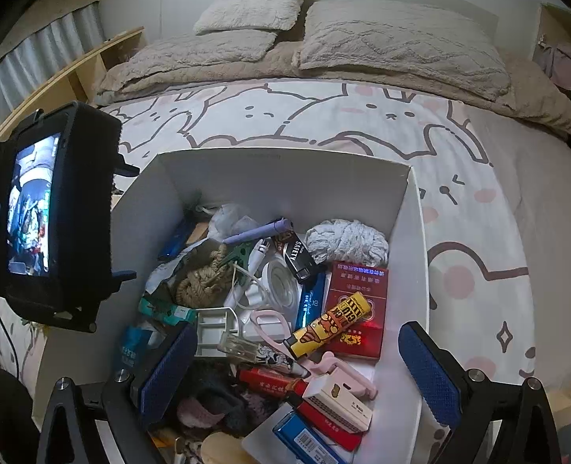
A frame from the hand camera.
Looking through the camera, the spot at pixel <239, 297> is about 9 in away.
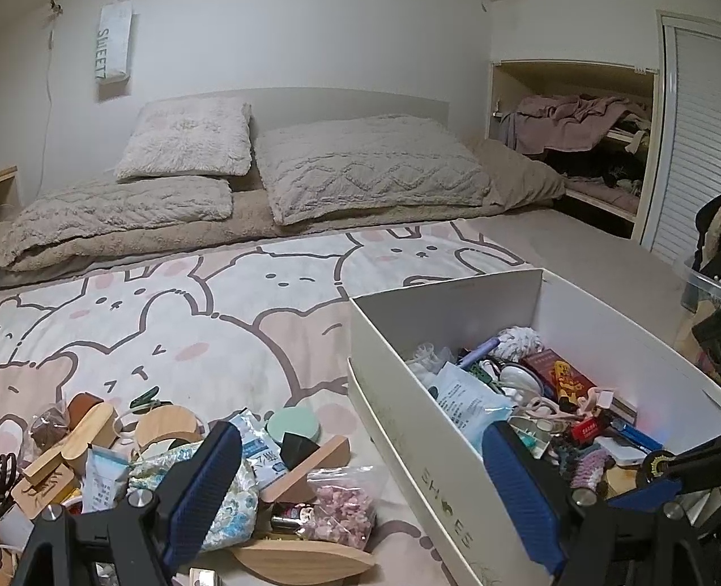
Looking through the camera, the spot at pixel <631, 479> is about 8 in away.
